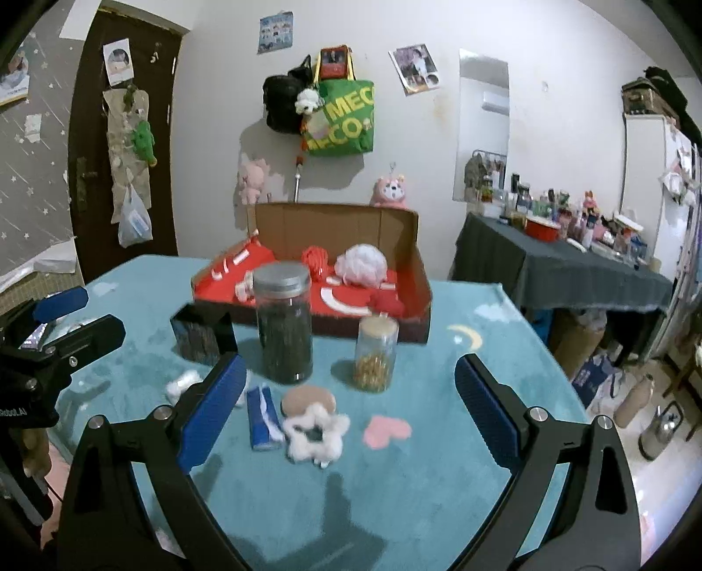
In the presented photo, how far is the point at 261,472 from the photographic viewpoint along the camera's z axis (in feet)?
0.58

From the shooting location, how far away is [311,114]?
1056 millimetres

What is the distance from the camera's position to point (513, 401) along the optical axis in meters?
0.07

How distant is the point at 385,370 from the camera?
26.7 cm

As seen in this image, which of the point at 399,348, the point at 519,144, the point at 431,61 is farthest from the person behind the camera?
the point at 519,144

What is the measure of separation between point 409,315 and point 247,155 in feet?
4.51

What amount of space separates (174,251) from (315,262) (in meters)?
1.61

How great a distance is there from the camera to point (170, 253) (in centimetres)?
155.5

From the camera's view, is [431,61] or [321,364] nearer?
[321,364]

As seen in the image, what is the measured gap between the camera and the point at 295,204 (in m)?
0.56

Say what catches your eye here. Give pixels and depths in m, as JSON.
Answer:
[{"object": "white fluffy star scrunchie", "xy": [314, 432], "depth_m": 0.217}, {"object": "tall dark-filled jar", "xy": [284, 323], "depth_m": 0.248}, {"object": "blue packet", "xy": [263, 415], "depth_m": 0.221}, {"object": "tan disc", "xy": [308, 397], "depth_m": 0.256}, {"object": "white pouf", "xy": [360, 264], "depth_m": 0.494}, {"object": "pink heart", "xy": [388, 431], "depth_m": 0.229}]

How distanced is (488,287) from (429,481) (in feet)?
1.53

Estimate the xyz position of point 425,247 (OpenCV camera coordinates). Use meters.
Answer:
(0.420, -0.183, 1.435)

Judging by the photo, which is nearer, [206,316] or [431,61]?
[206,316]

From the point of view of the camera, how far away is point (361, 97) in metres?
1.00

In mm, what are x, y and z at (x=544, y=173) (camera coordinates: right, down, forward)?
(1104, -605, 1149)

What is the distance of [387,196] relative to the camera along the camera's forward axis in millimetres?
1259

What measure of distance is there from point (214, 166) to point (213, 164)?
0.044 feet
